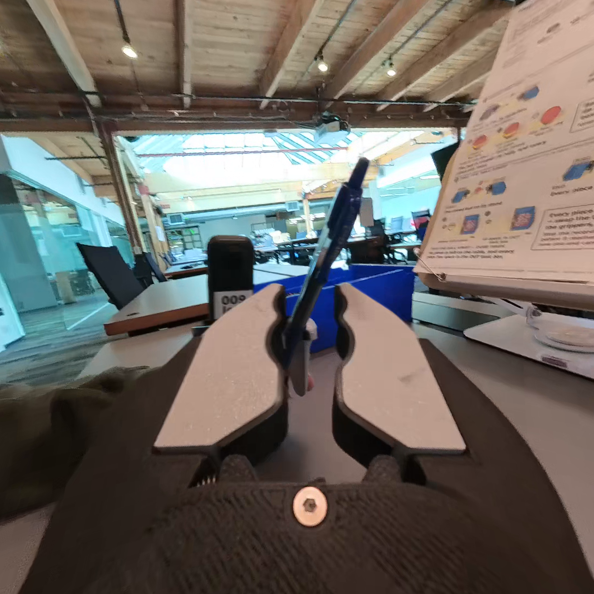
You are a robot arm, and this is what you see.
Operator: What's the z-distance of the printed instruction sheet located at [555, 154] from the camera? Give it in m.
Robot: about 0.306m
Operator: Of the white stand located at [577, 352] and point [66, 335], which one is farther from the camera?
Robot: point [66, 335]
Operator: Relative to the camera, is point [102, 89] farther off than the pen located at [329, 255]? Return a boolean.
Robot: true
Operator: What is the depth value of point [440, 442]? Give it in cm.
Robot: about 6.2cm
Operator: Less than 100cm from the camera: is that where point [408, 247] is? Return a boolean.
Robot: false
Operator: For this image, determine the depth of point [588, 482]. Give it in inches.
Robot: about 7.0in
